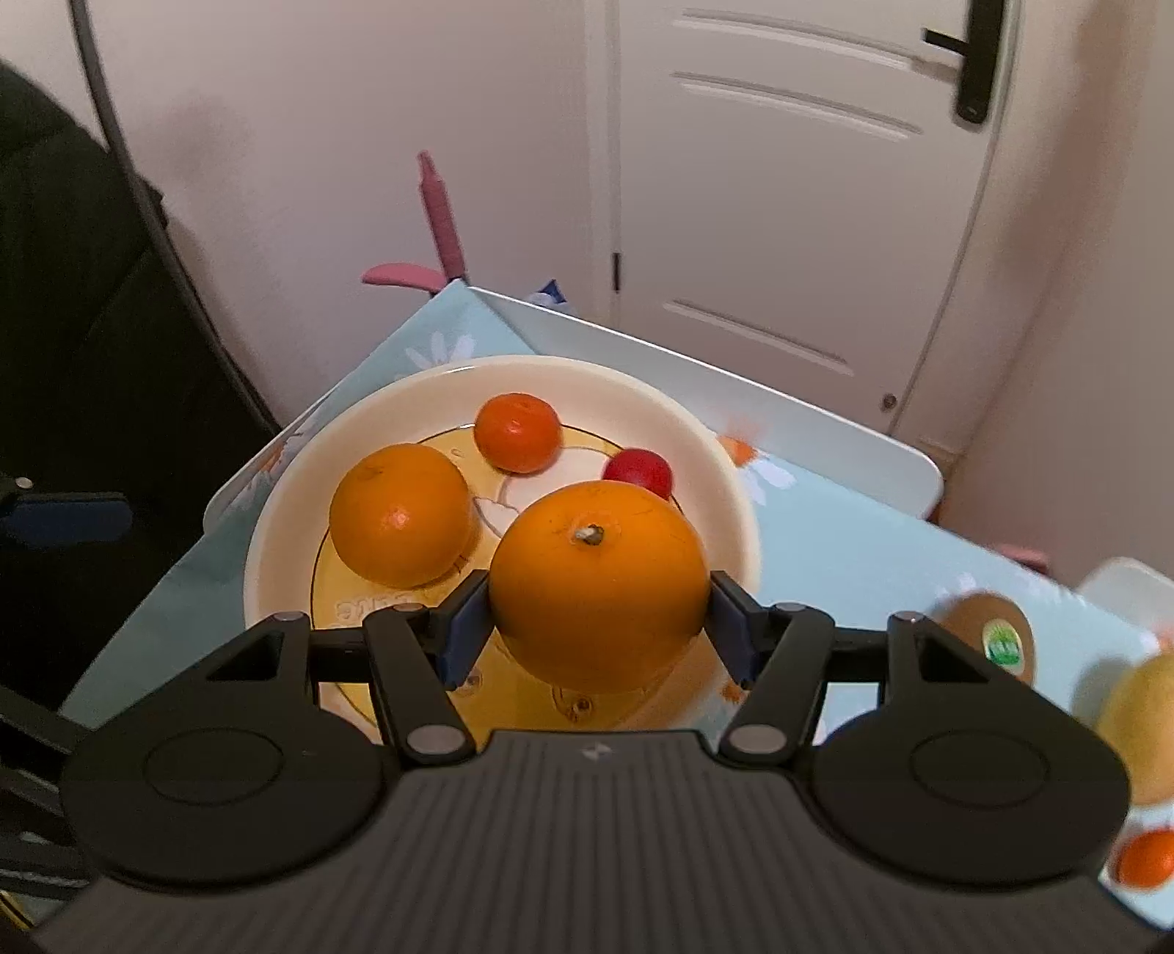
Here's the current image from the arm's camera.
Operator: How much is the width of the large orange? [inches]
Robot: About 2.0 in.
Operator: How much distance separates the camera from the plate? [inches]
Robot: The depth is 8.1 in.
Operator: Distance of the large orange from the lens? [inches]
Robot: The large orange sits about 4.5 in away.
